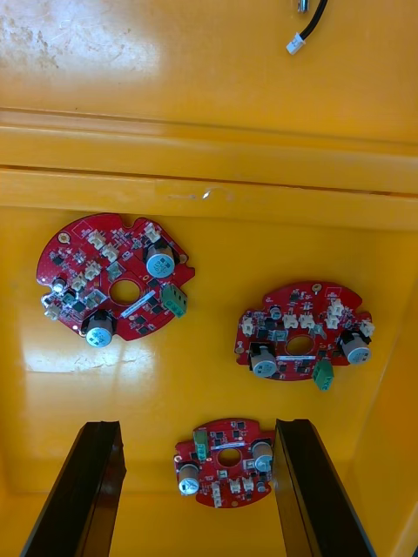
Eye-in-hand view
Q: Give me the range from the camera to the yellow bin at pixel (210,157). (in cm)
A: approximately 13.3 centimetres
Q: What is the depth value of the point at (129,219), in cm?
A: approximately 19.9 centimetres
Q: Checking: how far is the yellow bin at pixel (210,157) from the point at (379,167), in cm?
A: approximately 6.9 centimetres
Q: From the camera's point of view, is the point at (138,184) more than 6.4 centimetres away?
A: yes
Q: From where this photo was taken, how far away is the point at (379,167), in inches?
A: approximately 5.4 inches
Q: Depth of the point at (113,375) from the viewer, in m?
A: approximately 0.251 metres
